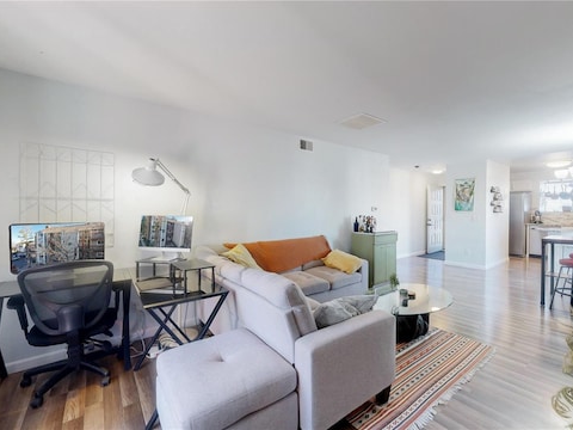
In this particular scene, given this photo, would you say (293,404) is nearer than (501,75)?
Yes

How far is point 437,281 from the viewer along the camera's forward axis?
4.70 meters

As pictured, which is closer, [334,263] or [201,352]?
[201,352]

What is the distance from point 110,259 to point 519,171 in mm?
8964

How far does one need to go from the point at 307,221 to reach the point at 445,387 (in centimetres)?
279

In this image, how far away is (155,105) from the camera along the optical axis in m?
3.06

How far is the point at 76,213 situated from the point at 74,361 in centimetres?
123

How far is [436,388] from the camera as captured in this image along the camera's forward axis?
190 cm

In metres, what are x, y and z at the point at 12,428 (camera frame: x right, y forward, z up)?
(-1.63, 1.86, -1.29)

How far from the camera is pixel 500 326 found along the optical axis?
2.79 metres

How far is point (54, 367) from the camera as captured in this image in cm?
232

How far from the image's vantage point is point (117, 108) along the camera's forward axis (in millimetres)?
2875

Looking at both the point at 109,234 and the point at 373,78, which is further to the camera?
the point at 109,234

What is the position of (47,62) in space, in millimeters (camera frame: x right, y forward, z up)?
(-1784, 2303, 1151)

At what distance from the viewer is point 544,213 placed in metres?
6.61

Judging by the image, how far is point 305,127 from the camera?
12.1ft

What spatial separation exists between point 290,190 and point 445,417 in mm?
3083

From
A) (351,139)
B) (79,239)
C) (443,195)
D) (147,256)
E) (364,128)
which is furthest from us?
(443,195)

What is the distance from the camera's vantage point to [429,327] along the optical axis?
2.81 metres

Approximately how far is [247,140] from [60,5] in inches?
85.6

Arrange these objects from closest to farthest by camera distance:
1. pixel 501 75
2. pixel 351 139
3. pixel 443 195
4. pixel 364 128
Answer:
pixel 501 75 < pixel 364 128 < pixel 351 139 < pixel 443 195

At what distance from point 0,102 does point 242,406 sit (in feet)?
9.60

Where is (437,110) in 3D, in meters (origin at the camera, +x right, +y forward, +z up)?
(1.65, 2.85, 1.13)
